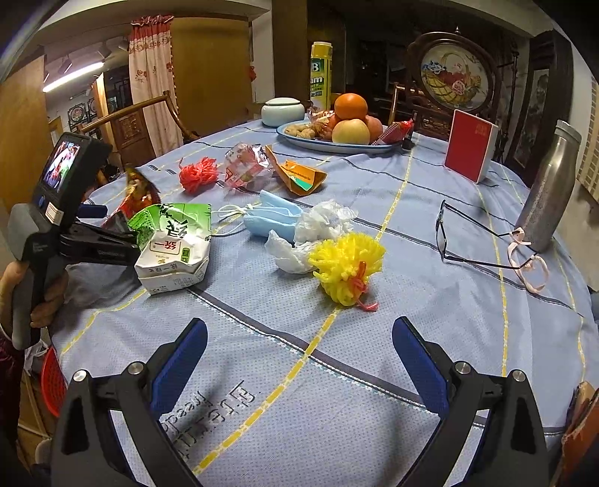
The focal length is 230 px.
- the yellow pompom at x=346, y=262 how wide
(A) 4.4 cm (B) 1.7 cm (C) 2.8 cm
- A
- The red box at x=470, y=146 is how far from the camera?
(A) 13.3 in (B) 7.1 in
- A
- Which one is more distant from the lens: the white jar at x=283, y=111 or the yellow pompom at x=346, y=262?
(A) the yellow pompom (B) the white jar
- B
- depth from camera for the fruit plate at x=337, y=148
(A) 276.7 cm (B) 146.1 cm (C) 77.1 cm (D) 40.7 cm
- D
